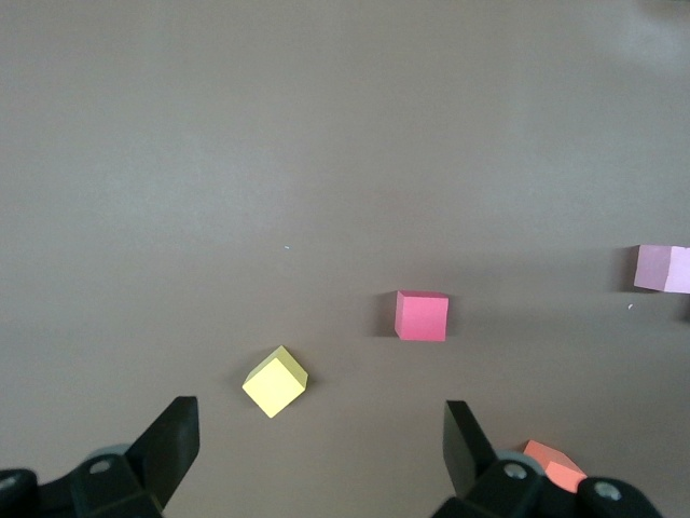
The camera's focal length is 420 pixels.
Where along the depth axis is the surface at (214, 23), counting from the camera?
22.7 inches from the camera.
Calculate the distance from the yellow block located at (275, 380) to the surface at (330, 282).
About 6.2 inches apart.
At what distance from the camera does the surface at (307, 136) appear?
It's 23.4 inches away.
The surface at (201, 118) is how far from the camera?
The depth is 23.2 inches.
